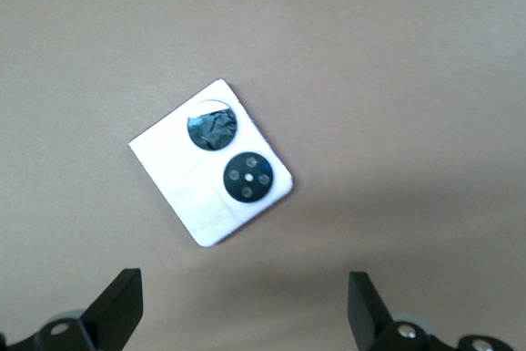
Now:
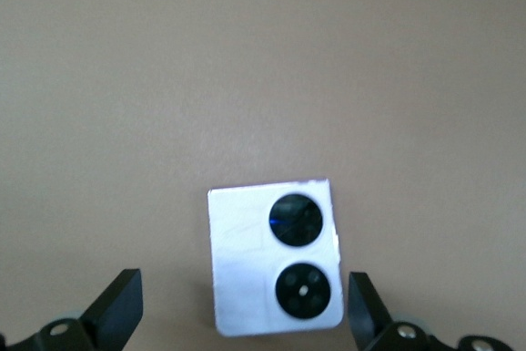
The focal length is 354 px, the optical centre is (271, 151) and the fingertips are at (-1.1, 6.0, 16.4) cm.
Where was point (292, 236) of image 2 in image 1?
[216, 140]
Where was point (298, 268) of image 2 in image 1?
[235, 162]
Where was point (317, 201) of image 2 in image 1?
[222, 101]
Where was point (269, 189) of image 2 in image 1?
[177, 114]
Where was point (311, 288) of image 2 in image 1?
[254, 172]
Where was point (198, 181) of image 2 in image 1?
[121, 142]
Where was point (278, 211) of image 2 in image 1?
[194, 128]
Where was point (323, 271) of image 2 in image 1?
[256, 152]
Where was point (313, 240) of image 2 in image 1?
[234, 133]
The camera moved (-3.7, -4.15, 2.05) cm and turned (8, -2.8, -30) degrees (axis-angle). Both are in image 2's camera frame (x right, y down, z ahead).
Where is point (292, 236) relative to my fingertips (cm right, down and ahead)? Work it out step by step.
Same point in image 1: (216, 140)
Lens distortion: small
With the camera's turn undone = (216, 140) rotated by (-8, 2.8, 30) degrees = (233, 166)
Parallax in y = 166 - 236 = -70 px
Pixels from centre = 166 - 151 = 15 px
Depth = (focal length * move down - pixels from centre * move ahead) / parallax = (354 * (-4.15) - 15 * 2.05) / (-70) = (-1469.1 - 30.75) / (-70) = -1499.85 / (-70) = 21.4 cm
Right of the camera = (x - centre x) * depth / focal length = (292 - 271) * 21.4 / 354 = 1.3 cm
Down from the camera = (y - centre y) * depth / focal length = (236 - 151) * 21.4 / 354 = 5.1 cm
Offset = (right, down, depth) - fingertips = (1.3, 5.1, 21.4) - (-1.1, 6.0, 16.4) = (2.4, -0.9, 5.0) cm
Would the fingertips close on that exact spot? no
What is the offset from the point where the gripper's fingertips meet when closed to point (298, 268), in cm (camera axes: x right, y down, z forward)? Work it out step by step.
Same point in image 1: (235, 162)
Lens distortion: small
With the camera's turn undone = (235, 162) rotated by (-8, 2.8, 30) degrees = (238, 194)
Parallax in y = 194 - 268 = -74 px
Pixels from centre = 194 - 151 = 43 px
Depth = (focal length * move down - pixels from centre * move ahead) / parallax = (354 * (-4.15) - 43 * 2.05) / (-74) = (-1469.1 - 88.15) / (-74) = -1557.25 / (-74) = 21.0 cm
Right of the camera = (x - centre x) * depth / focal length = (298 - 271) * 21.0 / 354 = 1.6 cm
Down from the camera = (y - centre y) * depth / focal length = (268 - 151) * 21.0 / 354 = 6.9 cm
Offset = (right, down, depth) - fingertips = (1.6, 6.9, 21.0) - (-1.1, 6.0, 16.4) = (2.7, 0.9, 4.6) cm
Would the fingertips close on that exact spot? no
